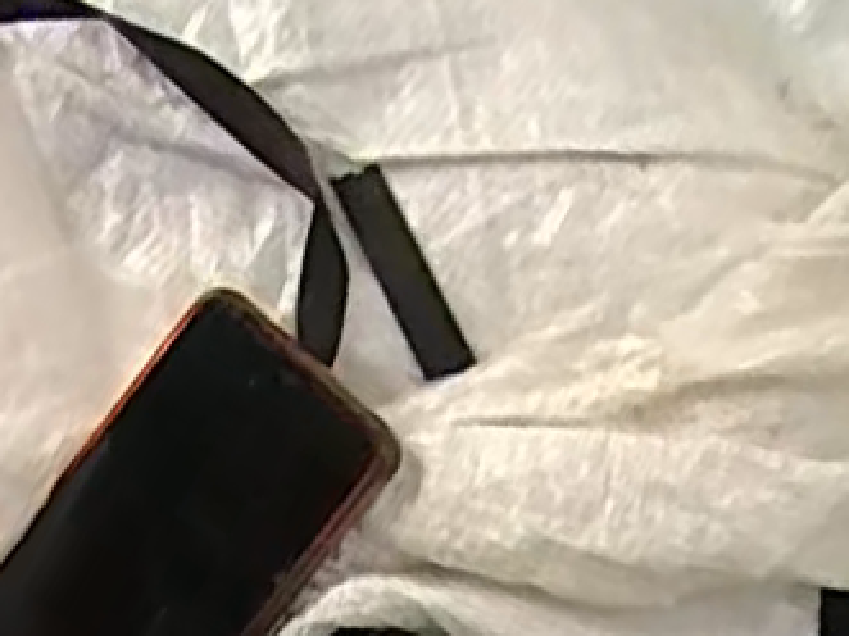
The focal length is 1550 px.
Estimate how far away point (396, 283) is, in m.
0.430
